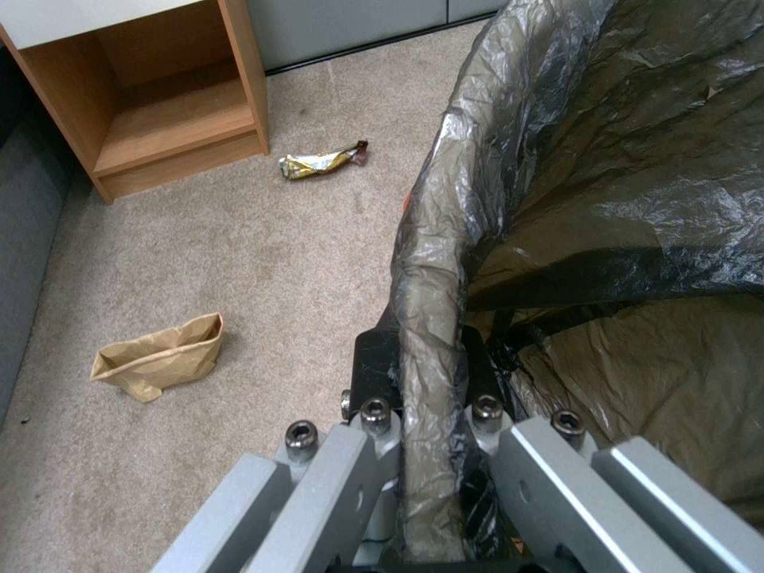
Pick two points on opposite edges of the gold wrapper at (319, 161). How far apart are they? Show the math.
Physical size ≈ 20.4 cm
Edge pixels: (281, 169), (366, 152)
Apparent size = √((366 - 281)² + (169 - 152)²) = 87 px
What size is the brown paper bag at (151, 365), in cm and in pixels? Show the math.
Physical size ≈ 19.5 cm
Edge pixels: (103, 381), (220, 344)
Apparent size = √((220 - 103)² + (381 - 344)²) = 123 px
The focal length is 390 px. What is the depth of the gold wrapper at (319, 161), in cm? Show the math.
Distance from the camera = focal length × physical size / apparent size = 390 × 20.4 / 87 = 91.4 cm
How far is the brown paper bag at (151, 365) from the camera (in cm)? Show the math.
Distance from the camera = focal length × physical size / apparent size = 390 × 19.5 / 123 = 61.8 cm
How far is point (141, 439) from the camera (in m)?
0.641
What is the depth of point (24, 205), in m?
0.838
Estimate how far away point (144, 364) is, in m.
0.639
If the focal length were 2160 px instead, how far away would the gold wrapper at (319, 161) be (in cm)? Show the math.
Distance from the camera = focal length × physical size / apparent size = 2160 × 20.4 / 87 = 506.5 cm
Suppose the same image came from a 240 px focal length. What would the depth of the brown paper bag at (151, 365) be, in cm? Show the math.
Distance from the camera = focal length × physical size / apparent size = 240 × 19.5 / 123 = 38.0 cm
